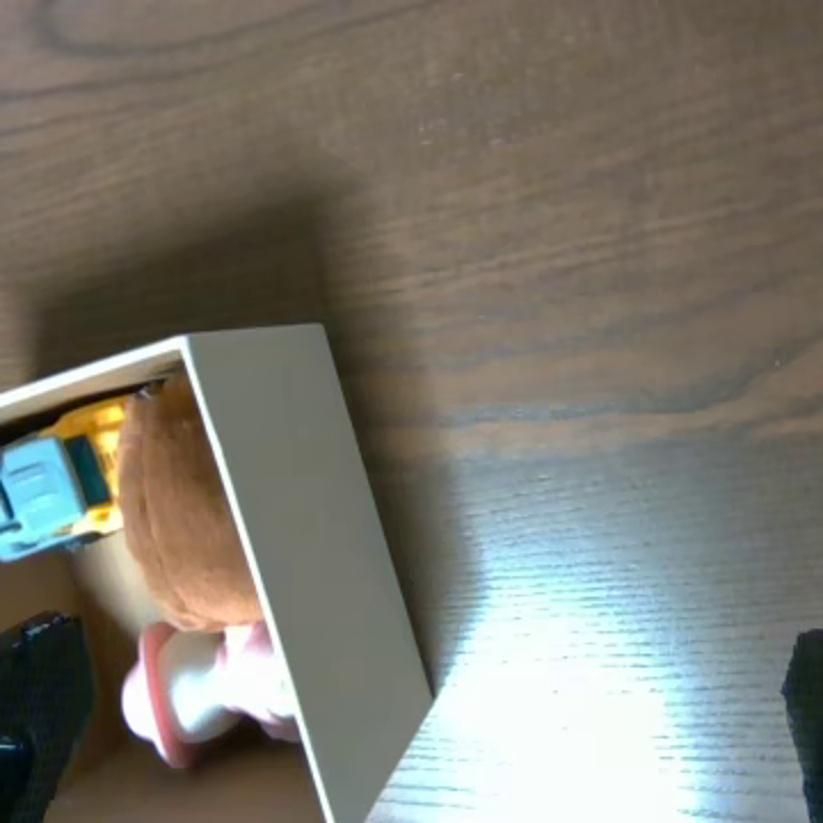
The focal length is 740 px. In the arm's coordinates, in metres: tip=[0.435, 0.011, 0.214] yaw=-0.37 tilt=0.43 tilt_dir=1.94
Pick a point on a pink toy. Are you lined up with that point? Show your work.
Pink toy: pixel (202, 684)
Spot straight below the gripper: (594, 432)
Error right in the picture: about -0.162 m
Error up in the picture: about -0.115 m
Picture right, in the arm's axes = (cos(yaw), sin(yaw)) = (cos(-0.37), sin(-0.37)) = (0.932, -0.362)
Picture up, in the arm's axes = (-sin(yaw), cos(yaw)) = (0.362, 0.932)
Move = error right * picture right + error up * picture up = -0.162 * (0.932, -0.362) + (-0.115) * (0.362, 0.932) = (-0.193, -0.049) m
Target = tip + move = (0.435, 0.011) + (-0.193, -0.049) = (0.242, -0.038) m
Length of the move = sqrt((-0.193)^2 + (-0.049)^2) = 0.199 m
Lined up (within 0.02 m)? 0.199 >= 0.02, so no
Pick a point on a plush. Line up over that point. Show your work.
Plush: pixel (186, 515)
Spot straight below the gripper: (594, 432)
Error right in the picture: about -0.139 m
Error up in the picture: about -0.027 m
Picture right, in the arm's axes = (cos(yaw), sin(yaw)) = (cos(-0.37), sin(-0.37)) = (0.932, -0.362)
Picture up, in the arm's axes = (-sin(yaw), cos(yaw)) = (0.362, 0.932)
Move = error right * picture right + error up * picture up = -0.139 * (0.932, -0.362) + (-0.027) * (0.362, 0.932) = (-0.139, 0.025) m
Target = tip + move = (0.435, 0.011) + (-0.139, 0.025) = (0.296, 0.036) m
Length of the move = sqrt((-0.139)^2 + 0.025^2) = 0.141 m
Lined up already (within 0.02 m)? 0.141 >= 0.02, so no
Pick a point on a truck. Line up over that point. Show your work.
Truck: pixel (28, 494)
Spot straight below the gripper: (594, 432)
Error right in the picture: about -0.229 m
Error up in the picture: about -0.030 m
Picture right, in the arm's axes = (cos(yaw), sin(yaw)) = (cos(-0.37), sin(-0.37)) = (0.932, -0.362)
Picture up, in the arm's axes = (-sin(yaw), cos(yaw)) = (0.362, 0.932)
Move = error right * picture right + error up * picture up = -0.229 * (0.932, -0.362) + (-0.030) * (0.362, 0.932) = (-0.224, 0.055) m
Target = tip + move = (0.435, 0.011) + (-0.224, 0.055) = (0.211, 0.066) m
Length of the move = sqrt((-0.224)^2 + 0.055^2) = 0.231 m
Lined up already (within 0.02 m)? 0.231 >= 0.02, so no
